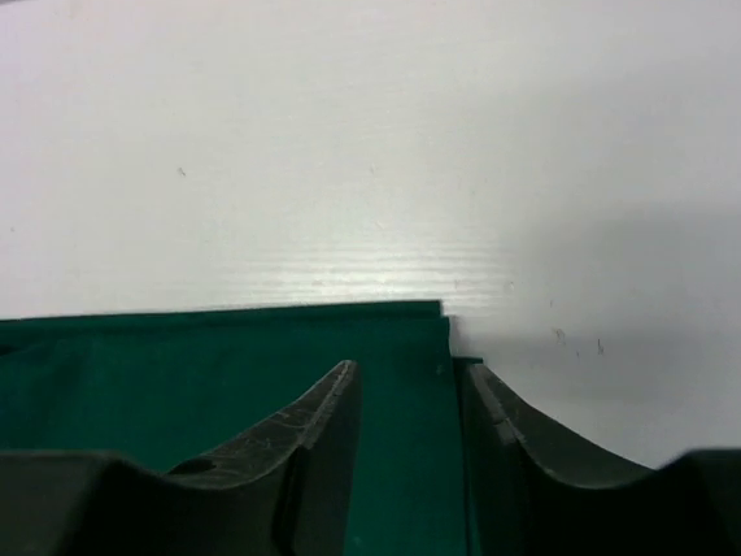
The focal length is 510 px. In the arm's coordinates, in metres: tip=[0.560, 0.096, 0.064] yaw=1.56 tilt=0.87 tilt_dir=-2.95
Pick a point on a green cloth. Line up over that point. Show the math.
Green cloth: pixel (153, 387)
Spot straight below the gripper: (438, 344)
Offset right in the picture ~ -0.132 m
Offset up in the picture ~ -0.024 m
Picture right, in the arm's axes = (cos(yaw), sin(yaw)) = (cos(1.56), sin(1.56)) = (0.011, 1.000)
Picture up, in the arm's axes = (-sin(yaw), cos(yaw)) = (-1.000, 0.011)
Move = offset right * picture right + offset up * picture up = -0.132 * (0.011, 1.000) + (-0.024) * (-1.000, 0.011) = (0.023, -0.132) m
New position = tip + move = (0.560, 0.096) + (0.023, -0.132) = (0.583, -0.036) m
Distance to move = sqrt(0.023**2 + (-0.132)**2) = 0.134 m
Lined up before the move (within 0.02 m)? 0.134 >= 0.02, so no
